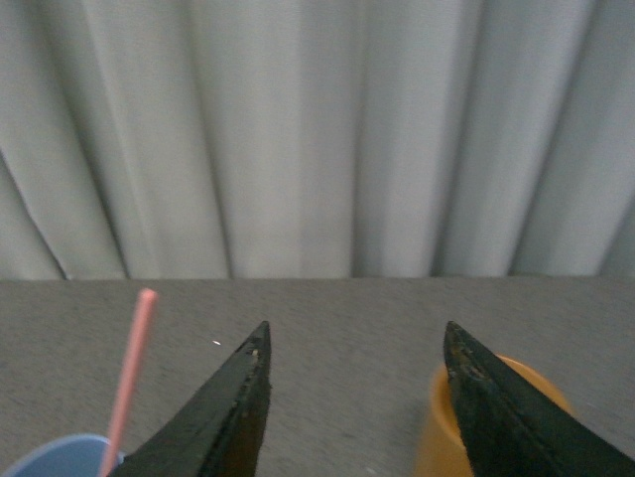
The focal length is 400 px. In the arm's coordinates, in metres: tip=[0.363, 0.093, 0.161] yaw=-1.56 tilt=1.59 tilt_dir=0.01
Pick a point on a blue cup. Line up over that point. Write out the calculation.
Blue cup: pixel (59, 457)
Going straight down, the gripper lands: below the image
Error right in the image ≈ -0.175 m
Error up in the image ≈ 0.069 m
Image right, in the arm's axes = (cos(yaw), sin(yaw)) = (cos(-1.56), sin(-1.56)) = (0.011, -1.000)
Image up, in the arm's axes = (-sin(yaw), cos(yaw)) = (1.000, 0.011)
Move = error right · image right + error up · image up = -0.175 · (0.011, -1.000) + 0.069 · (1.000, 0.011) = (0.067, 0.176) m
Target = tip + move = (0.363, 0.093) + (0.067, 0.176) = (0.430, 0.269) m
Distance to move = √(0.067² + 0.176²) = 0.188 m
Lined up before the move (within 0.02 m)? 0.188 ≥ 0.02, so no
